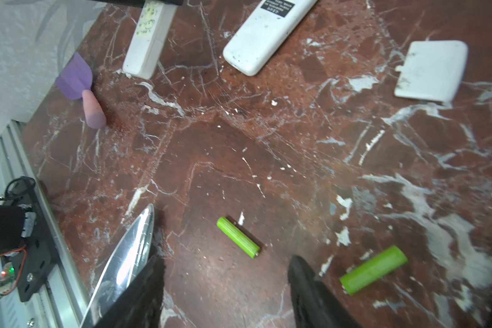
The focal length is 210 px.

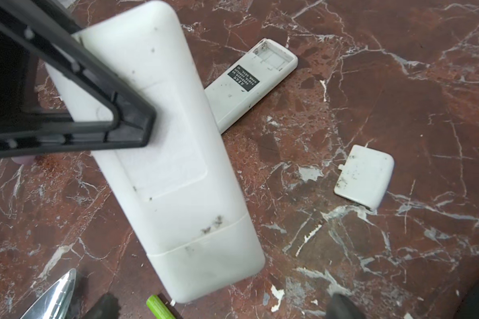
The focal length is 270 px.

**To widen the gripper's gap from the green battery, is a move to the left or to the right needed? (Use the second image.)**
Right.

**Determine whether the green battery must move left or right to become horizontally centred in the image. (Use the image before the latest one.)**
Left.

